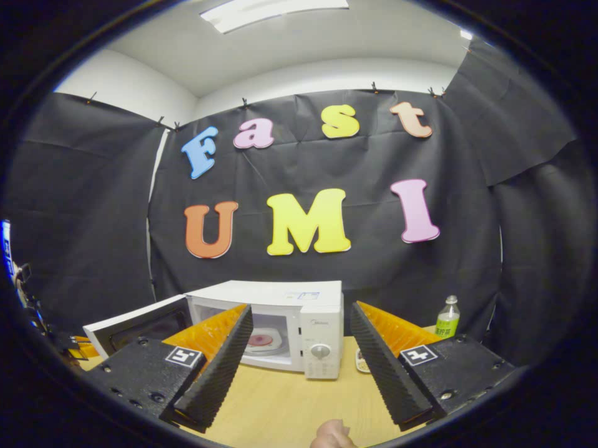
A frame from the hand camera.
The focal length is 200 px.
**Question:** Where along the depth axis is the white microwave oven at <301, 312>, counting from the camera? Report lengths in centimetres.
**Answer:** Looks like 37.8 centimetres.

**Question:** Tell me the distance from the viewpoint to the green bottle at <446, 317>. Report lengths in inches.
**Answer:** Estimated at 14.1 inches.

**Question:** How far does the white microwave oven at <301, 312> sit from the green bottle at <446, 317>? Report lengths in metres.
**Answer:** About 0.392 metres, straight-line.

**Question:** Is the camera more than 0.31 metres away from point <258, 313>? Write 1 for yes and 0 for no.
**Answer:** 1

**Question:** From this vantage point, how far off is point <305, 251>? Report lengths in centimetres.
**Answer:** Around 86.9 centimetres.

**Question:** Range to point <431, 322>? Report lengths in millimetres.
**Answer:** I'd estimate 636 millimetres.

